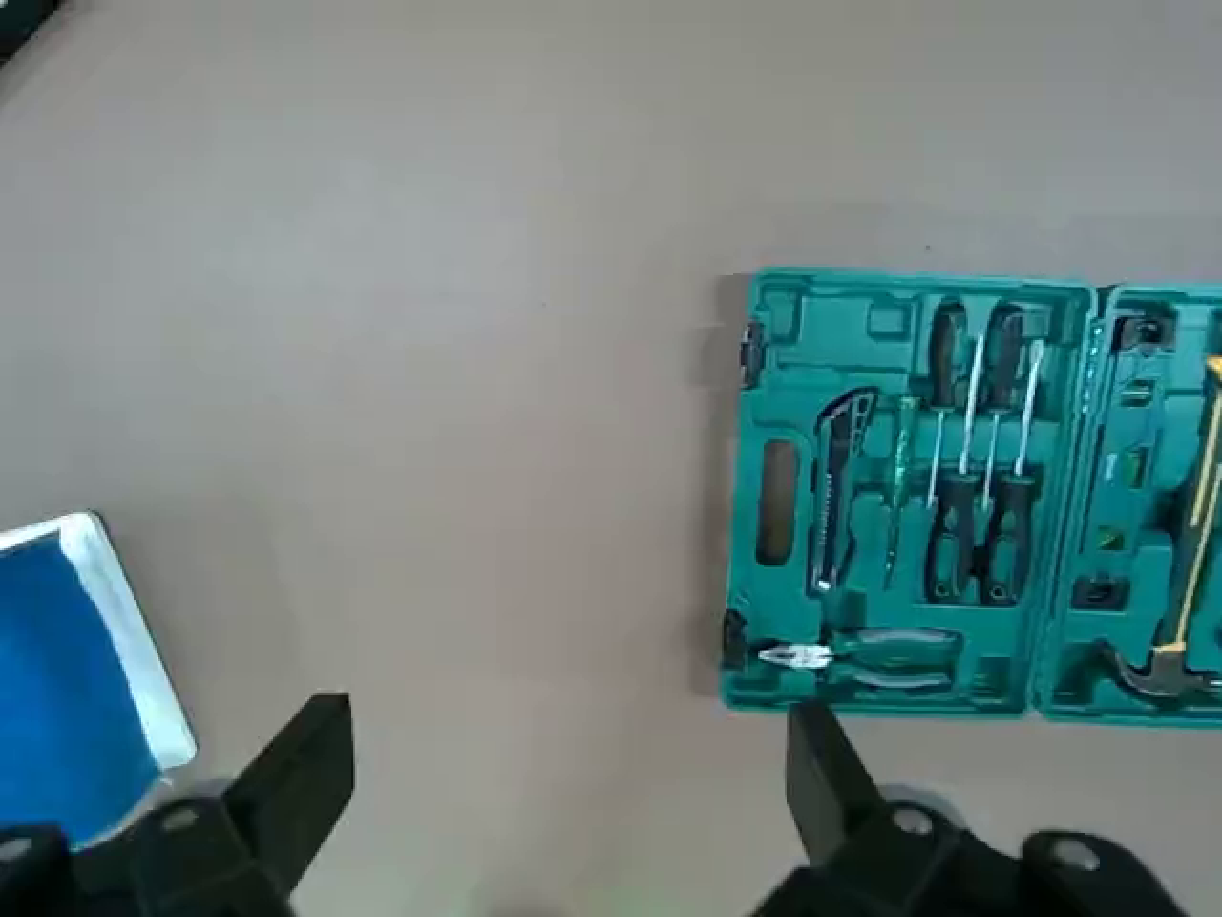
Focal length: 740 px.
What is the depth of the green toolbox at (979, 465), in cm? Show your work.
Actual size ≈ 35.2 cm
Edges: (970, 715), (987, 277)
Size in the image = sqrt((987 - 970)^2 + (715 - 277)^2) = 438 px
Distance = focal length * actual size / size in the image = 740 * 35.2 / 438 = 59.5 cm
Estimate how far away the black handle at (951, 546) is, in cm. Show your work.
Actual size ≈ 10.4 cm
Edges: (945, 600), (960, 473)
Size in the image = sqrt((960 - 945)^2 + (600 - 473)^2) = 128 px
Distance = focal length * actual size / size in the image = 740 * 10.4 / 128 = 60.1 cm
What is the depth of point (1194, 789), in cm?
64.4
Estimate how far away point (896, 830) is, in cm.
9.4
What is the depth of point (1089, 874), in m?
0.085
